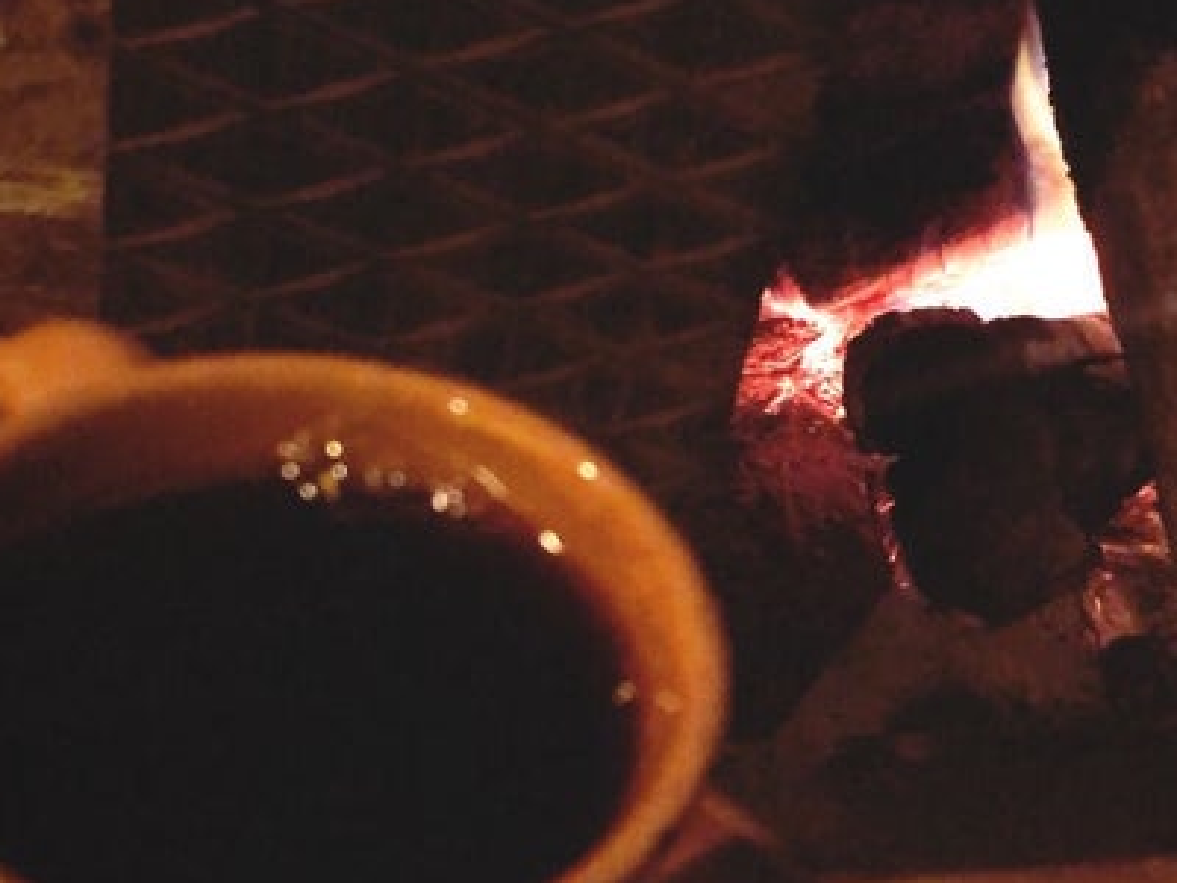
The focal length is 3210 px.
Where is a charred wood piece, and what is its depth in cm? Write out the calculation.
Position in the image: (996, 451)
Endpoints: (940, 313), (1054, 596)
Size in pixels = sqrt((1054 - 940)**2 + (596 - 313)**2) = 305 px
Actual size ~ 13.9 cm
Distance from the camera = focal length * actual size / size in pixels = 3210 * 13.9 / 305 = 146.3 cm
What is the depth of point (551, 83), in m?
1.30
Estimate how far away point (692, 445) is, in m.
1.41
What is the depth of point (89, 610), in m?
0.94
